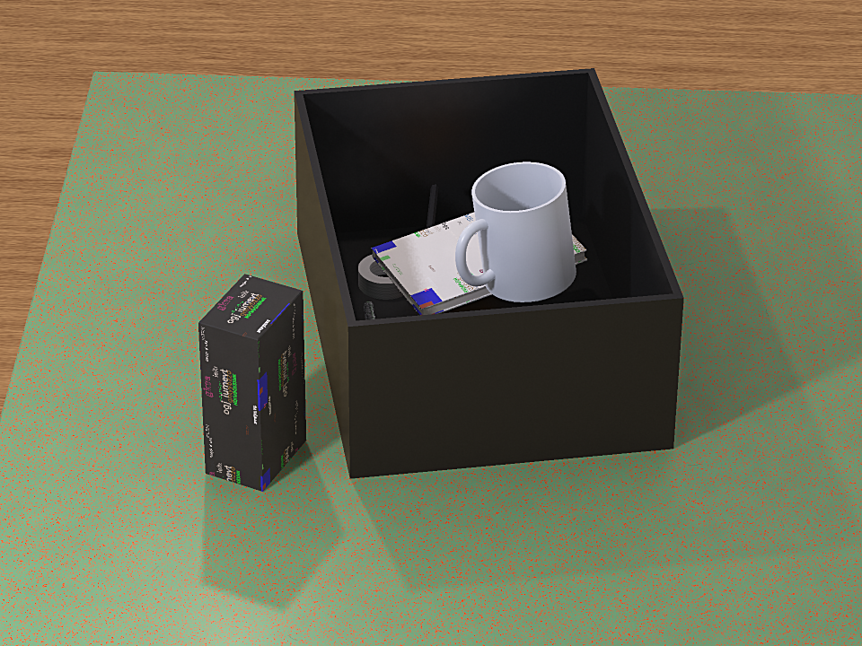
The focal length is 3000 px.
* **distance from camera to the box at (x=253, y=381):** 2.6 meters.
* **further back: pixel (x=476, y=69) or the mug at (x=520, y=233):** Pixel (x=476, y=69).
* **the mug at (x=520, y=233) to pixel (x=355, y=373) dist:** 0.2 meters.
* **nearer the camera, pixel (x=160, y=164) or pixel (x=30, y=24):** Pixel (x=160, y=164).
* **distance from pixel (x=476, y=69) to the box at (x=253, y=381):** 2.0 meters.
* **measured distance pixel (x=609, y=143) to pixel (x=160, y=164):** 0.5 meters.
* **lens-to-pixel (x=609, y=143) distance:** 2.9 meters.
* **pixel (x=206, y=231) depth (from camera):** 3.0 meters.
